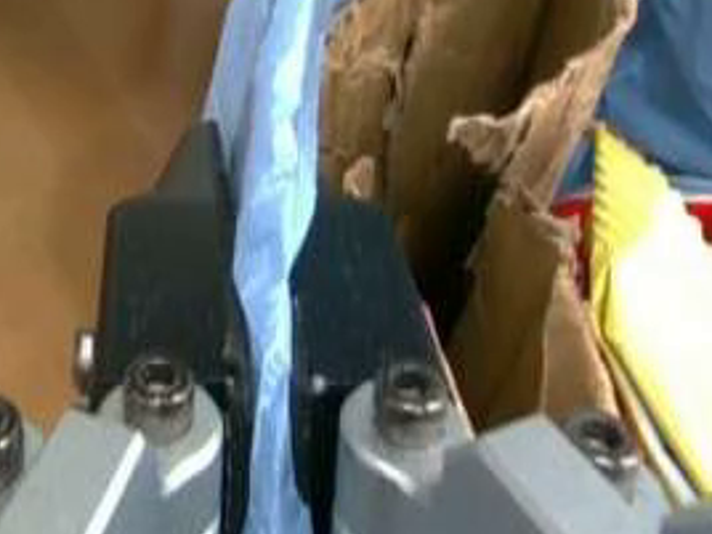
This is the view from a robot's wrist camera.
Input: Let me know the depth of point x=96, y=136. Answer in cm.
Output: Point x=96, y=136 sits about 113.7cm away.
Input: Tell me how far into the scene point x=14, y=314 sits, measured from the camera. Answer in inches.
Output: Roughly 38.6in from the viewpoint.
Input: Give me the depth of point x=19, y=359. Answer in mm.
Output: That's 965mm.
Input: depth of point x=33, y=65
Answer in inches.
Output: It's 44.2in away.
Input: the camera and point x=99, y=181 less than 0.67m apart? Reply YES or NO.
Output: NO.
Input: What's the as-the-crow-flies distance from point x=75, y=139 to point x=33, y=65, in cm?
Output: roughly 10.4cm
